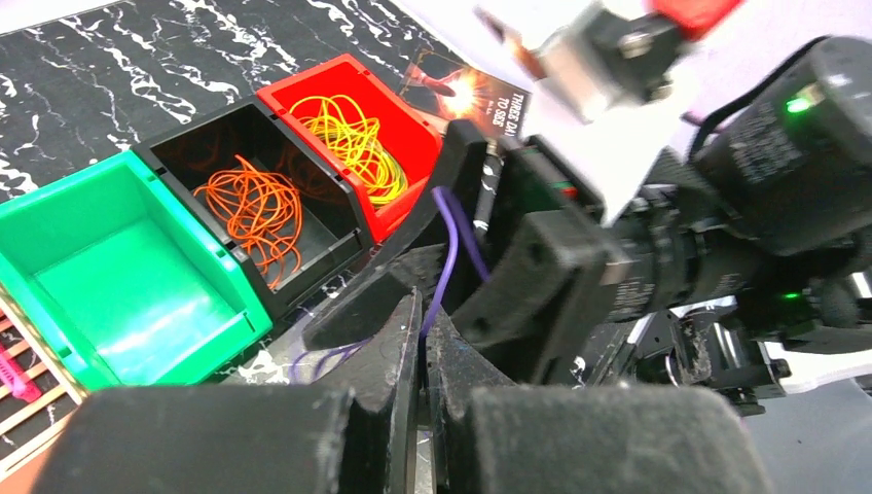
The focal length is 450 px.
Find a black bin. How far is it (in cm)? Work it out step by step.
Position in the image: (189, 153)
Opposite edges: (201, 119), (332, 277)
Span in the image = √((332 − 201)² + (277 − 119)²) = 205 px
Real span ≈ 18.2 cm
Distance = focal length × real span / span in the image = 450 × 18.2 / 205 = 40.0 cm
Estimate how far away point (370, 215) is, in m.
0.422
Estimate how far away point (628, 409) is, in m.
0.033
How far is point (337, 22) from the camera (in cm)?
62.7
